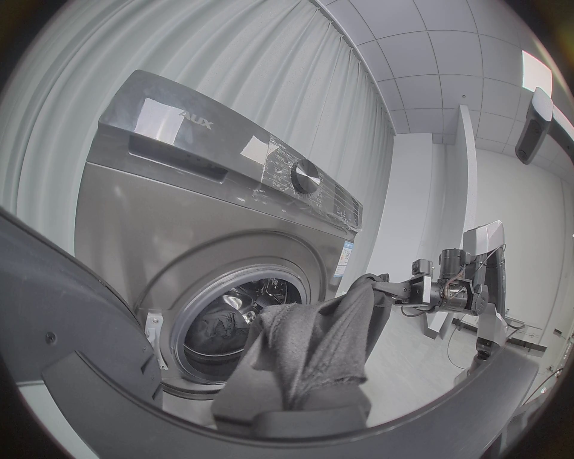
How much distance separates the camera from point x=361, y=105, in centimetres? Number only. 138.0
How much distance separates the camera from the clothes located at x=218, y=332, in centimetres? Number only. 43.3
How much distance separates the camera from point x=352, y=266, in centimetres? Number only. 188.0
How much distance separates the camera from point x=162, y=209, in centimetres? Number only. 15.5
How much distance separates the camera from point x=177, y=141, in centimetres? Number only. 13.9
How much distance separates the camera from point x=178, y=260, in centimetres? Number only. 18.2
